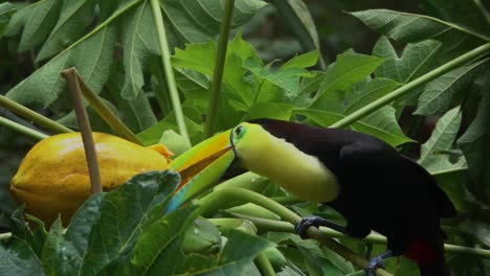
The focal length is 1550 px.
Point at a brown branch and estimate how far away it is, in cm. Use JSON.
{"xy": [84, 129], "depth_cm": 213.4}
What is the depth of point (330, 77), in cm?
265.9
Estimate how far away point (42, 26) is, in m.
2.866
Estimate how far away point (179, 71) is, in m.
2.720
